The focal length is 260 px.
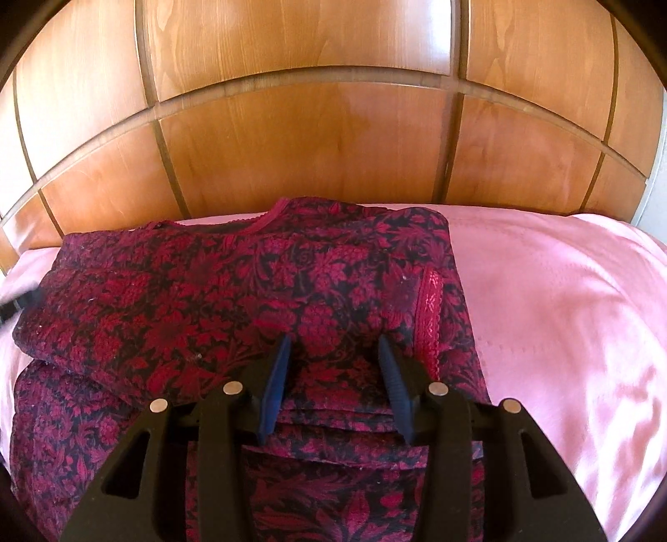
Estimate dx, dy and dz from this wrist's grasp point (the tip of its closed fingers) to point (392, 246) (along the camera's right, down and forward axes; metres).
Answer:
(0.034, -0.055, 0.023)

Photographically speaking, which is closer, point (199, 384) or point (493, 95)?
point (199, 384)

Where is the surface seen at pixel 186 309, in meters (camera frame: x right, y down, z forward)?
(-0.083, 0.018, 0.128)

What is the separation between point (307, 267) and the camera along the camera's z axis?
0.129 metres

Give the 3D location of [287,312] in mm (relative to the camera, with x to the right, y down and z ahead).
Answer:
(-22, 17, 121)

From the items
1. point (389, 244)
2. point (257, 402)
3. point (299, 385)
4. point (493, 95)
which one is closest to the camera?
point (257, 402)

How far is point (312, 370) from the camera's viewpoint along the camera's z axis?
10.3cm

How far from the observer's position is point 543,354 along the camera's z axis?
14.1 centimetres

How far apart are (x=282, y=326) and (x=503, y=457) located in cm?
10.4

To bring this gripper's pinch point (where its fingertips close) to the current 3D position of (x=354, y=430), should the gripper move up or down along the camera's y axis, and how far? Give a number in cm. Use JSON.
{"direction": "down", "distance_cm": 2.4}

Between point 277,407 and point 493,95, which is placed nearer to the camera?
point 277,407

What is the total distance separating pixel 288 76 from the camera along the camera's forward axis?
8.49 inches

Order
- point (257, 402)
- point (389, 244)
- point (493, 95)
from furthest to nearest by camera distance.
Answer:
point (493, 95)
point (389, 244)
point (257, 402)

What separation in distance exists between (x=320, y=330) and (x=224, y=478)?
79mm

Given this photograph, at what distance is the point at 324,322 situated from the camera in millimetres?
117

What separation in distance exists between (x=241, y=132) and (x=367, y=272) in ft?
0.808

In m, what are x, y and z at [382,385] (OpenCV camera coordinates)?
(0.019, 0.043, 0.096)

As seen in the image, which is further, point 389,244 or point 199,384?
point 389,244

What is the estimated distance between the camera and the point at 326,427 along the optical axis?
9.0 centimetres

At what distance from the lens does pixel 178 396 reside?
0.307 feet

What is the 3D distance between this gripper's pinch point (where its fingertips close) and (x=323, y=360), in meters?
0.024

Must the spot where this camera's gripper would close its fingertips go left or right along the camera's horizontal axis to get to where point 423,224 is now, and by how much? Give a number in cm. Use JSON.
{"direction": "right", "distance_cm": 5.8}

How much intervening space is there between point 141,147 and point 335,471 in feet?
1.300

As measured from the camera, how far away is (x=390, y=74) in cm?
22.1

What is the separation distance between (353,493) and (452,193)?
374 millimetres

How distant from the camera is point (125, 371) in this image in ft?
0.321

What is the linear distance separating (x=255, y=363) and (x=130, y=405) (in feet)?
0.286
